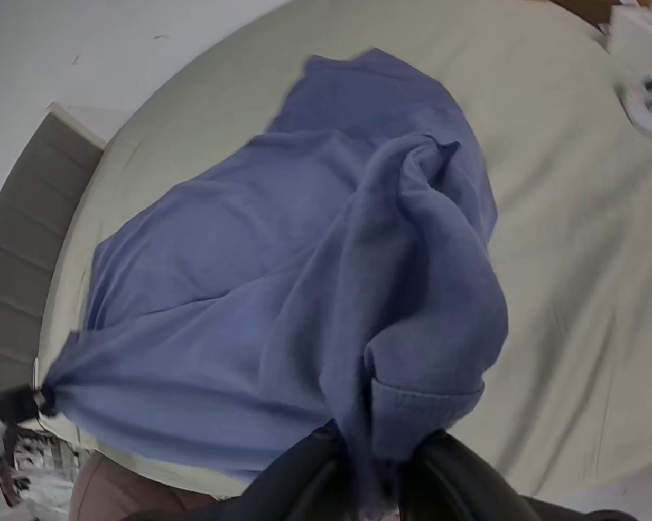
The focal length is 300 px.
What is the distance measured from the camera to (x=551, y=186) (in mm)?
170

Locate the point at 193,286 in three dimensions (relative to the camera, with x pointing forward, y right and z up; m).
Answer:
(0.304, -0.142, -0.025)

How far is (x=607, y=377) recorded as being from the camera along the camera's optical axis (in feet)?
0.373

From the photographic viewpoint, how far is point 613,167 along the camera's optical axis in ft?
0.493

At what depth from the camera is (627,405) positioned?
0.100 metres

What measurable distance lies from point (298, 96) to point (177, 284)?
27.5 cm

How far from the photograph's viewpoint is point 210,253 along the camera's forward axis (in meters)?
0.309

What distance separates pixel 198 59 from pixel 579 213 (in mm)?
1139

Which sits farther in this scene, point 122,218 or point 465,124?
point 122,218

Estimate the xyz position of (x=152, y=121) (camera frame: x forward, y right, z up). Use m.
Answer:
(0.713, -0.496, 0.395)

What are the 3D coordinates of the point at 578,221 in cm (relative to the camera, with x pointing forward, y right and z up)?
(15.2, 16.6, 3.1)

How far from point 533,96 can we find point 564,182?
107 mm

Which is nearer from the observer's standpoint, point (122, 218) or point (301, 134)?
point (301, 134)

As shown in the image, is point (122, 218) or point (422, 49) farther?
point (122, 218)

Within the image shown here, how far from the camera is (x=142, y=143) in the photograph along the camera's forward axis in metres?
0.650

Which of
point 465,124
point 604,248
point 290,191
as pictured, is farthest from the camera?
point 290,191

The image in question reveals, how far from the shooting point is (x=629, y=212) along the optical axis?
0.438 feet

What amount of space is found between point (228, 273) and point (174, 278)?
0.088 meters

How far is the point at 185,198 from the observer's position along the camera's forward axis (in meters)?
0.379

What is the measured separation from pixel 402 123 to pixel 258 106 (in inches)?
9.29

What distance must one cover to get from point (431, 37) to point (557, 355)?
0.392 m

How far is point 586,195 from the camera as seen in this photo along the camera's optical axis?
0.154 meters

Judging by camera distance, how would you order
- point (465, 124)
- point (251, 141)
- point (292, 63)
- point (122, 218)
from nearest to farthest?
1. point (465, 124)
2. point (251, 141)
3. point (292, 63)
4. point (122, 218)
